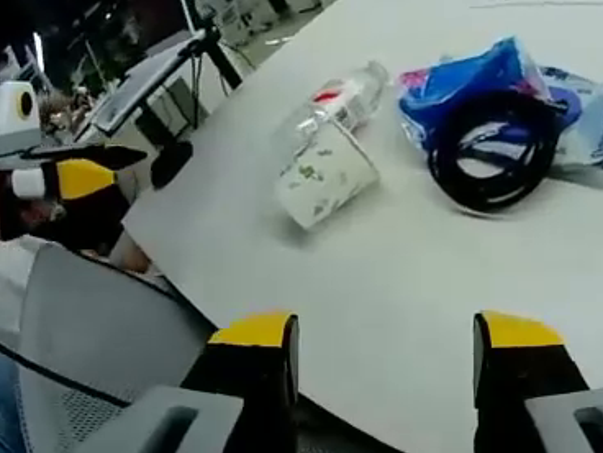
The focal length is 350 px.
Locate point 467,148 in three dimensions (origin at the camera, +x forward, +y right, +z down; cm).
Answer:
(26.1, 13.9, -6.4)

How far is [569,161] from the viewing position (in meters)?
0.192

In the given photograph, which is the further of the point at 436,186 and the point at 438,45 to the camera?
the point at 438,45

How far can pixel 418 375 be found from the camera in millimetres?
195

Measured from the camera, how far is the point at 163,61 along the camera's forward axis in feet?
1.940

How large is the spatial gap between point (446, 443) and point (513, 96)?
0.267m

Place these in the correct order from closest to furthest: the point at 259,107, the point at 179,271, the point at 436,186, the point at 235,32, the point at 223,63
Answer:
the point at 436,186
the point at 179,271
the point at 259,107
the point at 223,63
the point at 235,32

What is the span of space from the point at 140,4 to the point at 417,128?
0.782 m

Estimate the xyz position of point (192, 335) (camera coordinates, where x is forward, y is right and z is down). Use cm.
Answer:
(32.7, -11.3, 11.2)

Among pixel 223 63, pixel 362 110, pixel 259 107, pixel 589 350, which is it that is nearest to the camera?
pixel 589 350

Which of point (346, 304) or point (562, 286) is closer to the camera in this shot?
point (562, 286)

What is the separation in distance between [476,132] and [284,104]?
1.095ft

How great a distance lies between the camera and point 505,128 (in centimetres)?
24.5

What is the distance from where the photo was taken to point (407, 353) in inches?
8.16

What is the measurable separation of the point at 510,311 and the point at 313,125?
0.800 ft

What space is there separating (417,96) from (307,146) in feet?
0.371

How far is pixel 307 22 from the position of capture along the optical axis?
136.37 inches

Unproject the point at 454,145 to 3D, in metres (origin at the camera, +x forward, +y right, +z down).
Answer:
(0.266, 0.129, -0.067)

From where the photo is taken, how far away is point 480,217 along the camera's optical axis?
0.758 ft

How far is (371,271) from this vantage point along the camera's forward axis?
261mm

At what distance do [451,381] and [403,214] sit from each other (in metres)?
0.142

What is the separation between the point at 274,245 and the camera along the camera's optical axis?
1.103 feet

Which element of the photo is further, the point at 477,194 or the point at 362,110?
the point at 362,110
